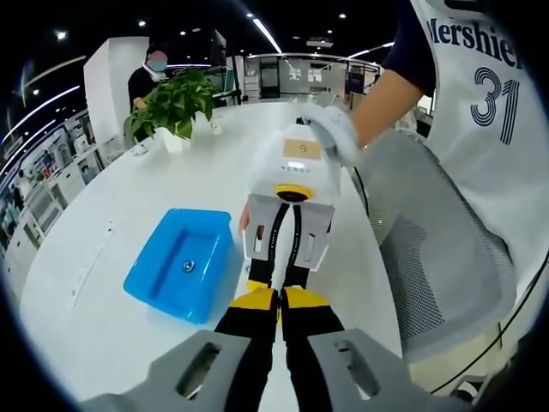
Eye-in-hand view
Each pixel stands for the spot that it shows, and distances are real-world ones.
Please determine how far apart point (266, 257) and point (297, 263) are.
around 1.2 inches
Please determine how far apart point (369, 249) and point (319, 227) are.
around 6.1 inches
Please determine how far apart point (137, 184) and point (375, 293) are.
around 26.8 inches
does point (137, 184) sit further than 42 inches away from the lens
no
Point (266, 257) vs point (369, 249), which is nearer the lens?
point (266, 257)
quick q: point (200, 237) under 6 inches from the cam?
no
